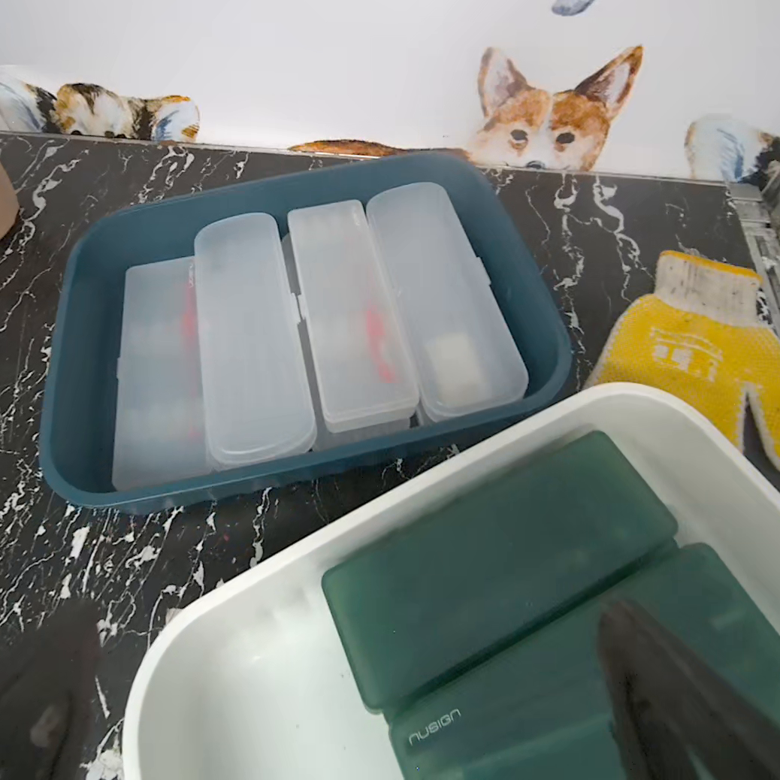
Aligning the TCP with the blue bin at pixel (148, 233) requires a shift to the left.
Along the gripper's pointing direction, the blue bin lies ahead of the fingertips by 14.8 in.
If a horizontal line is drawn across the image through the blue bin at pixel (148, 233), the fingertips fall below it.
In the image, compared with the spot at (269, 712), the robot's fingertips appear higher.
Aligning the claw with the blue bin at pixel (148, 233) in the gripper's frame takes 7.2 in left and 1.5 in down.
